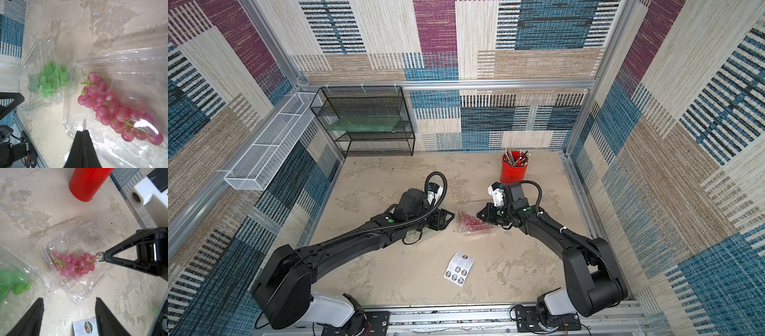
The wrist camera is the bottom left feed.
### Quick one: depth of the surface at column 65, row 252?
25.7 cm

### Camera-to-red cup at column 86, row 183 range?
30.7 cm

### Please determine whether the surface at column 155, row 231 is closer to the camera than the surface at column 79, row 275.
yes

### depth of the surface at column 113, row 198
48.6 cm

### What's the distance to the surface at column 62, row 211 from the camera position?
29.6 cm

